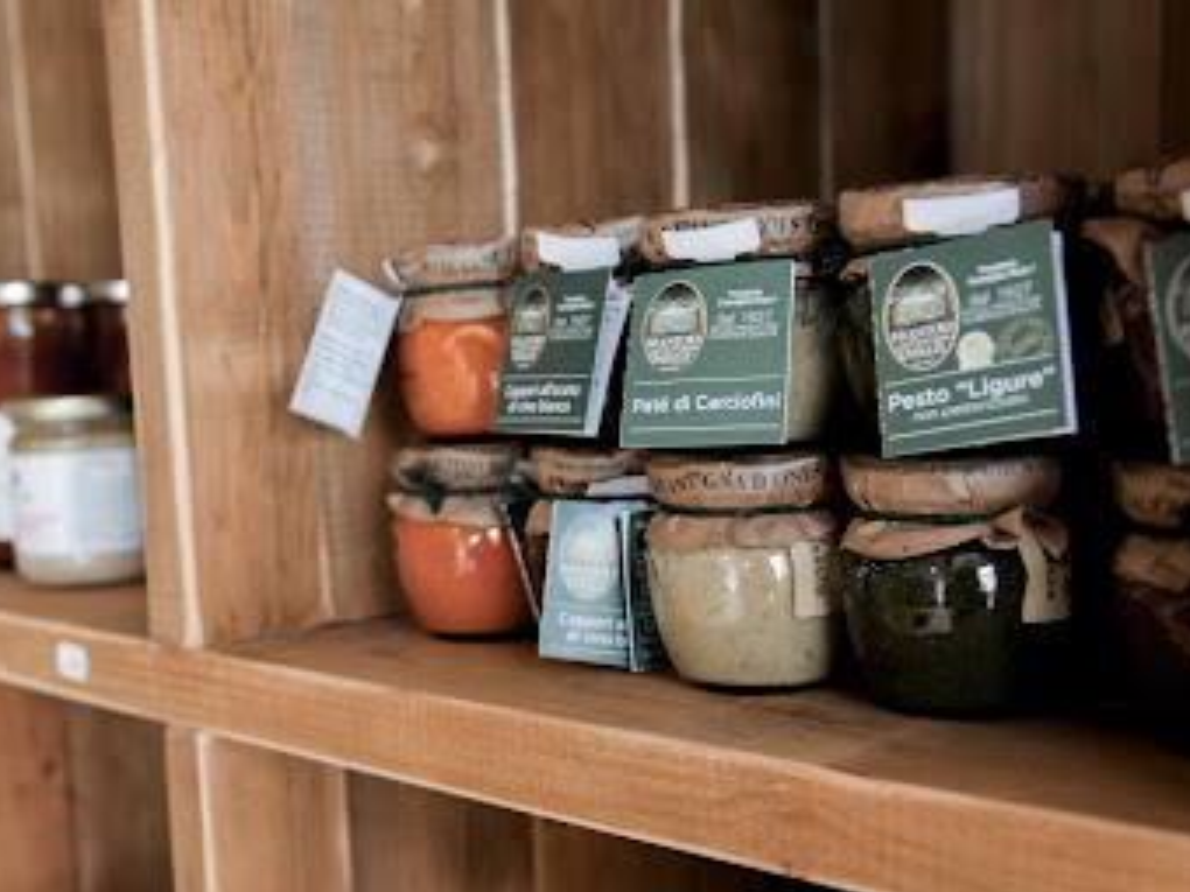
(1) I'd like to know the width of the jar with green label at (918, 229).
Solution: 7.6 centimeters.
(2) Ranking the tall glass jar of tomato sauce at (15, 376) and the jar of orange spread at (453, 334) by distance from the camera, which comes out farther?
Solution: The tall glass jar of tomato sauce.
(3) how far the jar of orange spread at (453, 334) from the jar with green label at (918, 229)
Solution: 21.2 centimeters.
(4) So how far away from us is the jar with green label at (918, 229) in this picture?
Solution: 75.3 centimeters.
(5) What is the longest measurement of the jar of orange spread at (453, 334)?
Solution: 7.0 centimeters.
